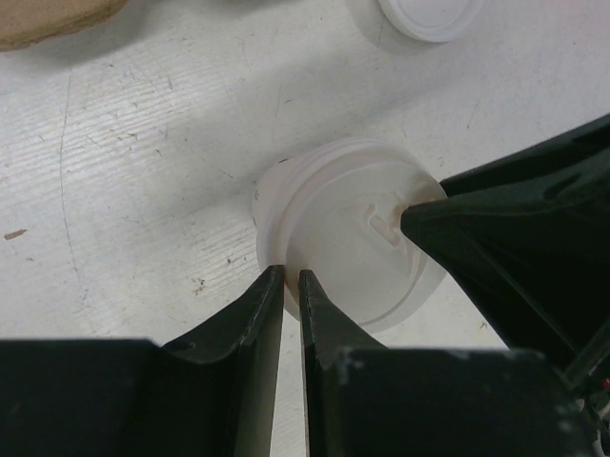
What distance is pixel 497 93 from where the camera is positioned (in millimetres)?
296

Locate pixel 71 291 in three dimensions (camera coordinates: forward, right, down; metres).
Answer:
(0.236, -0.148, 0.038)

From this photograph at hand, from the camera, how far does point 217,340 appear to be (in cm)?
7.8

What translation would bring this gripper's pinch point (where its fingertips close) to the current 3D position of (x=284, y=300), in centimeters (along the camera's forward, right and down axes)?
(0.4, -0.3, 1.1)

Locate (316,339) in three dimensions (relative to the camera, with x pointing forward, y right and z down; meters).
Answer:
(0.079, 0.003, 0.022)

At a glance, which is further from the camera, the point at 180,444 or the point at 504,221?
the point at 504,221

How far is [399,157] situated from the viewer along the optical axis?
14.7 cm

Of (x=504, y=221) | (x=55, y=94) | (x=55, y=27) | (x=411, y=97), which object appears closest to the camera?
(x=504, y=221)

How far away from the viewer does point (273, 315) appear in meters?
0.119

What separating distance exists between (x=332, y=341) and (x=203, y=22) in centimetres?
21.8

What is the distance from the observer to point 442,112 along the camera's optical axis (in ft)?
0.937

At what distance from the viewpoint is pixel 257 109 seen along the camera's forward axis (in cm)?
24.4

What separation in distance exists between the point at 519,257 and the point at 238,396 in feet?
0.303

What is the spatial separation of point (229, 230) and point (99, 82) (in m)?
0.117

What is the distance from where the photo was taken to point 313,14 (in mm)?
240

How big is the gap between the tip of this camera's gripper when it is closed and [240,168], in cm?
12.3

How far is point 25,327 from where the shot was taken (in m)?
0.233

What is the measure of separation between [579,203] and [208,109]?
8.22 inches

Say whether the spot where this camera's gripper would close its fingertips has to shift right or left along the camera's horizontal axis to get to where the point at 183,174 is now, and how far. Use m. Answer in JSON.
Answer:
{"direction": "left", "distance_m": 0.072}

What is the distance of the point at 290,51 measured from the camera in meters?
0.242

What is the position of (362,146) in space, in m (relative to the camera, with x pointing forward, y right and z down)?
(0.146, 0.023, -0.034)

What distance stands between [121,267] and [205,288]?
0.184 feet

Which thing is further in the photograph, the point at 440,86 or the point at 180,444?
the point at 440,86

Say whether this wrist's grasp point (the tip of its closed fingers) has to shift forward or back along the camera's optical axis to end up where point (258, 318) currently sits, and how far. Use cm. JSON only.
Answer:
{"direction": "back", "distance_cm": 5.6}

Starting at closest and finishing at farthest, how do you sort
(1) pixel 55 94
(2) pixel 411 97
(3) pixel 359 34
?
(1) pixel 55 94 → (3) pixel 359 34 → (2) pixel 411 97

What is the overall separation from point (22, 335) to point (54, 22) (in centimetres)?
18.8

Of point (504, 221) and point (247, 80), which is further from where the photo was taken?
point (247, 80)
